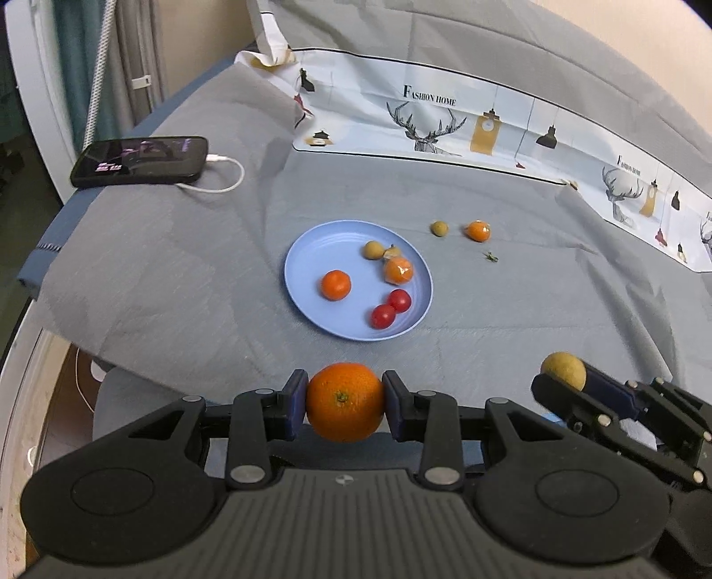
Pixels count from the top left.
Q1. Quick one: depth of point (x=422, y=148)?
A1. 0.669 m

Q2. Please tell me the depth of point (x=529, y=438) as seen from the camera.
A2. 0.077 m

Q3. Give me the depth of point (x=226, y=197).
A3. 0.356 m

